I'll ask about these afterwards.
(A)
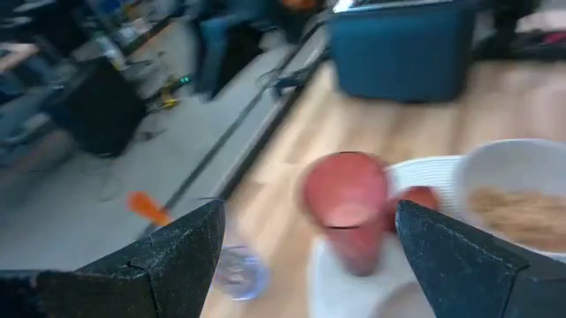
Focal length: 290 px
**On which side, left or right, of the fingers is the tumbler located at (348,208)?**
Right.

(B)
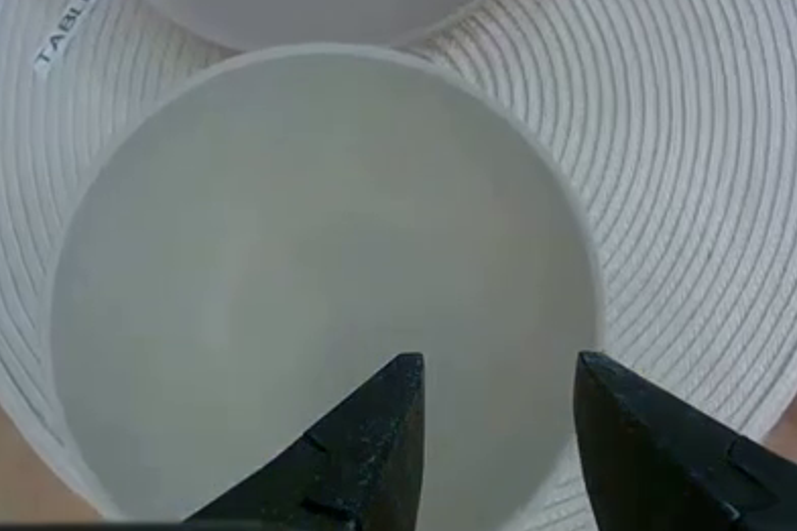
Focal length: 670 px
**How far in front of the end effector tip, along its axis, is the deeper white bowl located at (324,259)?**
13.8 cm.

